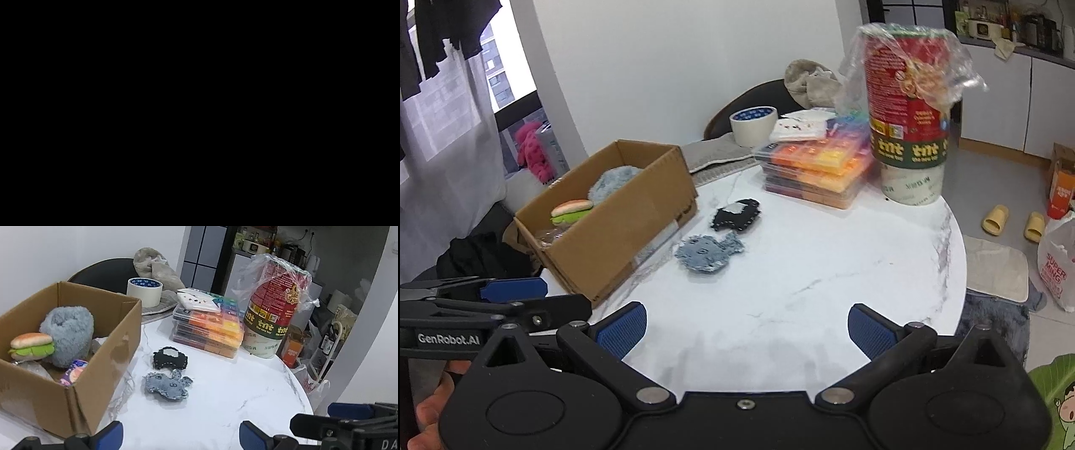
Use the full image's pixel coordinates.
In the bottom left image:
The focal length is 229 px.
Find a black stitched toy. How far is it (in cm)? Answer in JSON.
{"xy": [170, 359], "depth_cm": 36.6}
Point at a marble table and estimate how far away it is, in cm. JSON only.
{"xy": [216, 398], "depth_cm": 34.0}
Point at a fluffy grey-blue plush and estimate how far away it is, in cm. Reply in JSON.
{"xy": [68, 331], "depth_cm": 27.3}
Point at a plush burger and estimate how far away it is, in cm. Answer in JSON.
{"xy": [32, 345], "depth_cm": 22.2}
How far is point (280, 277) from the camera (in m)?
0.361
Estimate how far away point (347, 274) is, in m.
2.080
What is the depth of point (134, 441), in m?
0.253
